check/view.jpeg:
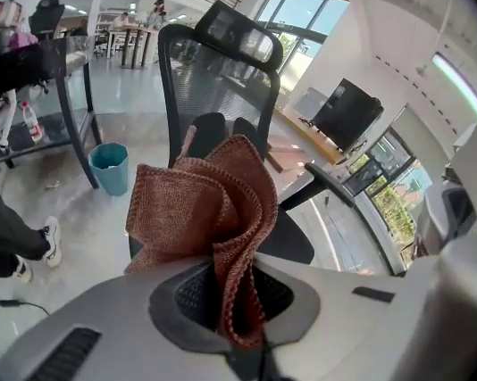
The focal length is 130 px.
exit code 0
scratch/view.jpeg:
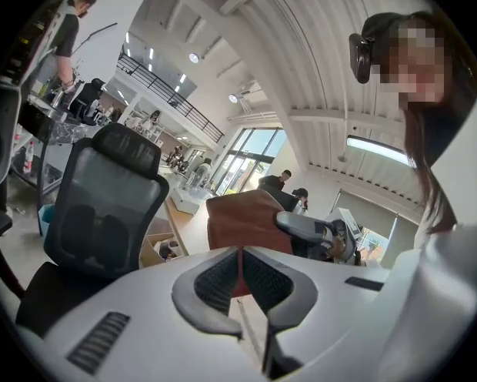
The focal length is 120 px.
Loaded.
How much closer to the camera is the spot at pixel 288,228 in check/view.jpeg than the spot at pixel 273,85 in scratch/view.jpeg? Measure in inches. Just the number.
31

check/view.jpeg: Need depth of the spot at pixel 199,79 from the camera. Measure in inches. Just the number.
13

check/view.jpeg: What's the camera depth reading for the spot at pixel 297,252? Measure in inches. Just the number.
20

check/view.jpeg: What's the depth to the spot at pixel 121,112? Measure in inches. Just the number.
29

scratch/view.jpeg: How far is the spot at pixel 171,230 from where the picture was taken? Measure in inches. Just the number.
49

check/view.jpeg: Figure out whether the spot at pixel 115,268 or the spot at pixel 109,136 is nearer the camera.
spot at pixel 115,268

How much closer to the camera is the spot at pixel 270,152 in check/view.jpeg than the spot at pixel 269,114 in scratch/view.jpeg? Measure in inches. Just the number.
109

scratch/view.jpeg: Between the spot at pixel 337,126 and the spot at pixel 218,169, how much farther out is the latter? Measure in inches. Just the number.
184

